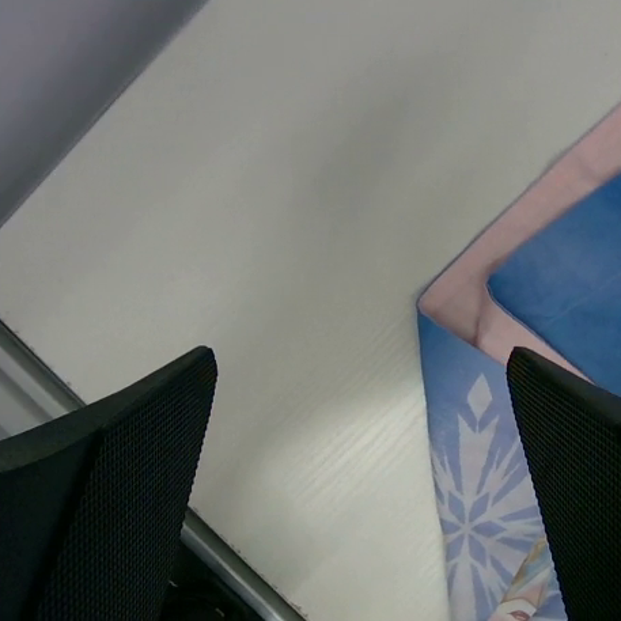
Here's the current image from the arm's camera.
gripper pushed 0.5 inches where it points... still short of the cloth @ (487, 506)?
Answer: yes
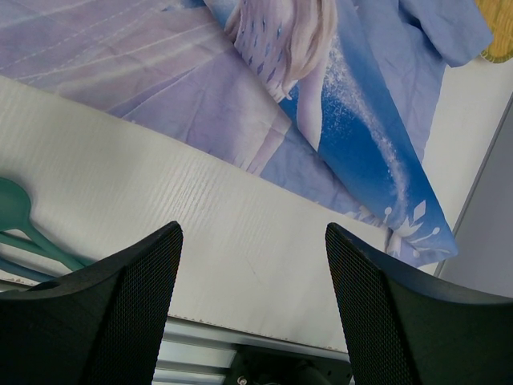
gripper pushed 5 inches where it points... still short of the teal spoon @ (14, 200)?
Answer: no
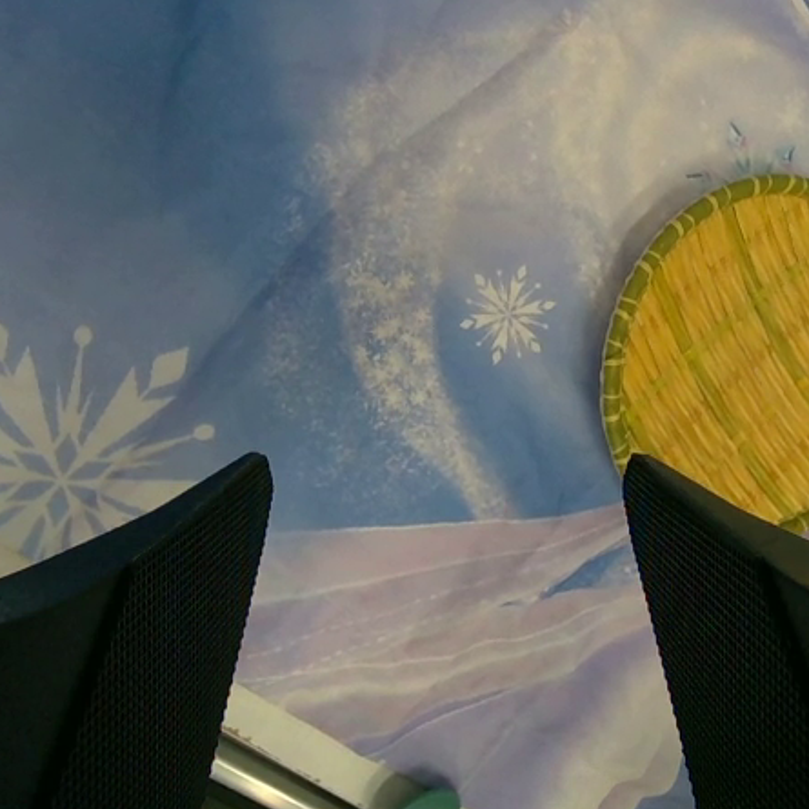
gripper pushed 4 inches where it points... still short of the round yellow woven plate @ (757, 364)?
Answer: yes
